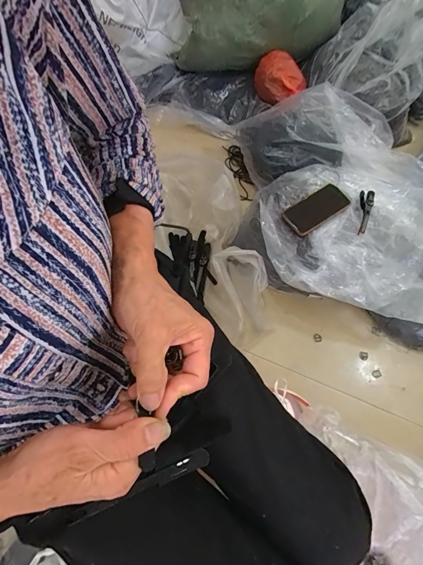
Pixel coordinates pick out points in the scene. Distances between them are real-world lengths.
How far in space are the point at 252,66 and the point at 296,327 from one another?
2.726 feet

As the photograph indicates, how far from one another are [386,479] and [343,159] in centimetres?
74.8

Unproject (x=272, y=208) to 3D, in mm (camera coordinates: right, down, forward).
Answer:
(148, -179, 762)

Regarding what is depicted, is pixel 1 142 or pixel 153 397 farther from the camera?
pixel 153 397

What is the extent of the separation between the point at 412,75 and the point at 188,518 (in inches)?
50.01

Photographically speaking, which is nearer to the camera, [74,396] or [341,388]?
[74,396]

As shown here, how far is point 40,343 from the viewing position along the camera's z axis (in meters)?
0.198

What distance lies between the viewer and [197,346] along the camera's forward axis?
24.8cm

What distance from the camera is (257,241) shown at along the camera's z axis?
0.766 metres

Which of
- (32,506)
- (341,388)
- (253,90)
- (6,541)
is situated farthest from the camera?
(253,90)

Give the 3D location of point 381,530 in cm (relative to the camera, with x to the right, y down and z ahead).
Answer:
(26.5, 38.5, 48.7)

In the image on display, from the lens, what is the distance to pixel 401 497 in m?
0.487

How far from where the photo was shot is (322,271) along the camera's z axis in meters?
0.698

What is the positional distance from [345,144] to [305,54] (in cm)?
48.5

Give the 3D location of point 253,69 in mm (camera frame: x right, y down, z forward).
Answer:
(135, -684, 1006)

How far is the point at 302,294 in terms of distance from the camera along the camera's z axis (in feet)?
2.823

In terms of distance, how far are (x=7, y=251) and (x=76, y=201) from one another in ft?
0.157

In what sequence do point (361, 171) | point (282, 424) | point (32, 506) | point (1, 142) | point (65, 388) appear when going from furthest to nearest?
1. point (361, 171)
2. point (282, 424)
3. point (65, 388)
4. point (32, 506)
5. point (1, 142)

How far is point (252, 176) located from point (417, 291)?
561mm

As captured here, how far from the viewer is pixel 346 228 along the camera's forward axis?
0.741m

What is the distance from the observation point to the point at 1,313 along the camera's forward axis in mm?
175

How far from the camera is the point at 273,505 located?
0.307 meters

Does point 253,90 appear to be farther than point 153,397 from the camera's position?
Yes
